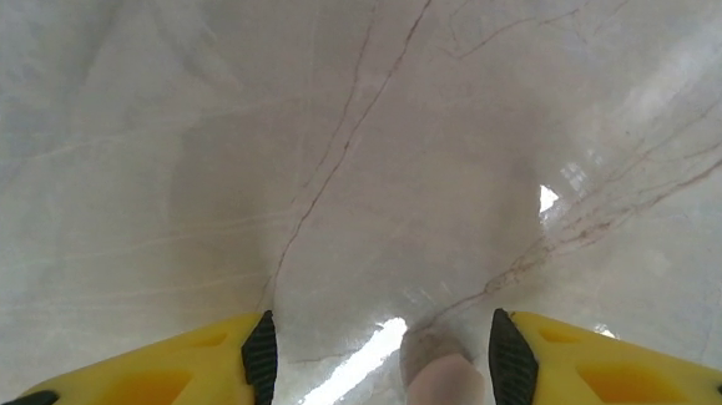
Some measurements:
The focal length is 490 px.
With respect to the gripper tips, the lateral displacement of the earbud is 0.013 metres to the right.
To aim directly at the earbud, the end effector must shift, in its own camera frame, down.
